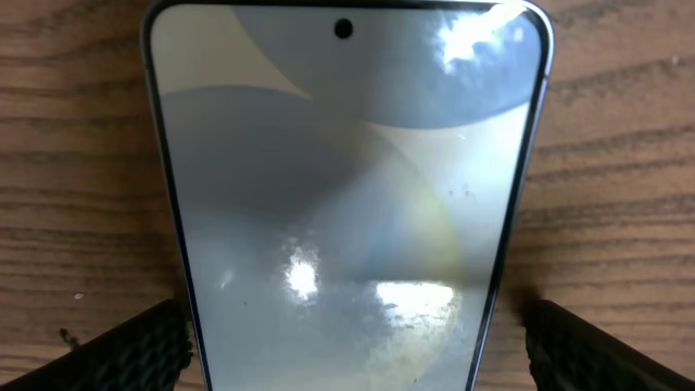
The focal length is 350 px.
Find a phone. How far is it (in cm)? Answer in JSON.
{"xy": [349, 110], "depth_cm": 7.3}
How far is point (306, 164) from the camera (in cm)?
7.8
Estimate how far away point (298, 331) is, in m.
0.10
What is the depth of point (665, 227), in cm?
8.8
